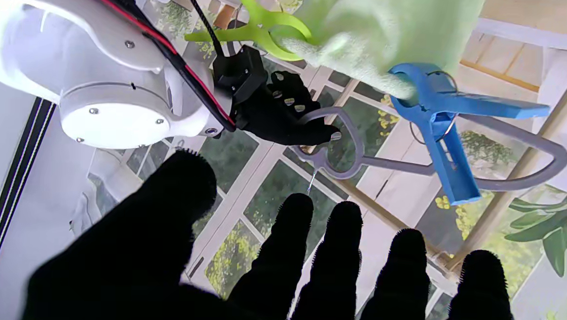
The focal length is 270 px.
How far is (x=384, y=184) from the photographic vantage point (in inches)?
19.91

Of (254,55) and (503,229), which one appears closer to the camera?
(254,55)

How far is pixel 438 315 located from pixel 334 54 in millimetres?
448

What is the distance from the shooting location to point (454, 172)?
0.230 m

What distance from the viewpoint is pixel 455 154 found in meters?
0.232

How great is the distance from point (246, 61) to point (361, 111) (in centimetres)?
34.9

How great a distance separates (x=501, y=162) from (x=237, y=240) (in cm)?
56.6

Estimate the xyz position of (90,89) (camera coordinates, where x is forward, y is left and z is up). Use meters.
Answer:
(0.212, 0.148, 0.054)

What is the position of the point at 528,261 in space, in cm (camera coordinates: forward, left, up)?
(38.8, -37.8, -15.6)

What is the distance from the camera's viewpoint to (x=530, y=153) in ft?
0.842

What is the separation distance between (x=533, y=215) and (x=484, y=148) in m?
0.125

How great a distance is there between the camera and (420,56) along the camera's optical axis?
276 millimetres

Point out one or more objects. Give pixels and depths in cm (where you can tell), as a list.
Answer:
- green peg (260, 29)
- blue peg (441, 129): 23.4 cm

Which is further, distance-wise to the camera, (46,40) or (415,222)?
(415,222)

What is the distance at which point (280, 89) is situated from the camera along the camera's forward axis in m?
0.343

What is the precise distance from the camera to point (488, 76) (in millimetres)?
472

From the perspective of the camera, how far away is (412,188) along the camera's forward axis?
0.481m

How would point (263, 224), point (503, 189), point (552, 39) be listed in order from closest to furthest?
point (503, 189) → point (552, 39) → point (263, 224)
